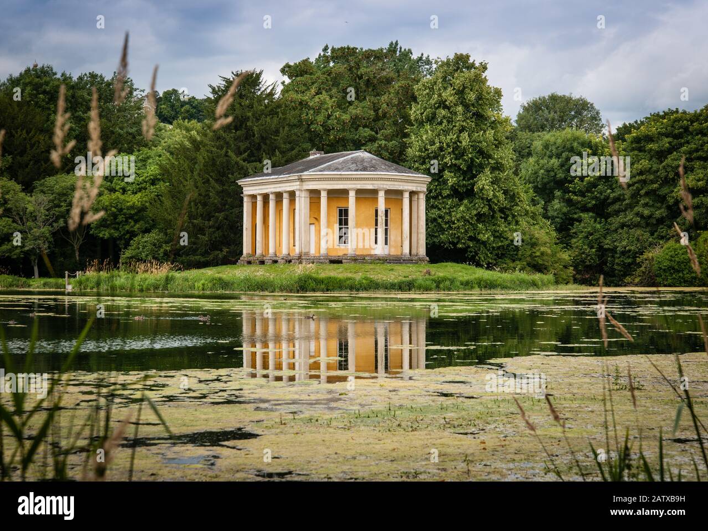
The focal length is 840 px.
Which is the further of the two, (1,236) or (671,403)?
(1,236)

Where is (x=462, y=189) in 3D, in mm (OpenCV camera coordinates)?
(6758, -4748, 52144)

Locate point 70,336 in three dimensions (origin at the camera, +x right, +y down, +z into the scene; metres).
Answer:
(-5.55, 1.40, 16.39)

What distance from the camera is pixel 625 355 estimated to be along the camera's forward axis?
14.3 metres

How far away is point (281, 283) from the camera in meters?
37.6

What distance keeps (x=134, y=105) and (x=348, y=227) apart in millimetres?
29801

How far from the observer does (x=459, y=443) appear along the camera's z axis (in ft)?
24.1

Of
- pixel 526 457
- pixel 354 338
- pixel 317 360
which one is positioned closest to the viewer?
pixel 526 457

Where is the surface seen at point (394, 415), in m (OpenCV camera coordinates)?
(0.42, 1.56, 8.67)

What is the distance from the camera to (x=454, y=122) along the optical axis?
51.8m

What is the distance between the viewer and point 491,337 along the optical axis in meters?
17.3

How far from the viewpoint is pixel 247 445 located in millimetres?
7178

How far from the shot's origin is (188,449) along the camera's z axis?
699cm

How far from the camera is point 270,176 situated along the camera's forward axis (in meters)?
49.8

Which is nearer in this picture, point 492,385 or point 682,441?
point 682,441

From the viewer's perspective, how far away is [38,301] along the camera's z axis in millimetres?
29061

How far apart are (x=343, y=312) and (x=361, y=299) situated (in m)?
7.93

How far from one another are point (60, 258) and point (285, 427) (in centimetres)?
5157

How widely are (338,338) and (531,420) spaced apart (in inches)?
342

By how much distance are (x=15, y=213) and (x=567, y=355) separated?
42737mm

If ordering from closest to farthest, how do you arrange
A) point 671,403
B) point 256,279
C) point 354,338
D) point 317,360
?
1. point 671,403
2. point 317,360
3. point 354,338
4. point 256,279

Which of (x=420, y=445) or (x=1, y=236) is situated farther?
(x=1, y=236)

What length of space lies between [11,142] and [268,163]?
52.6 ft
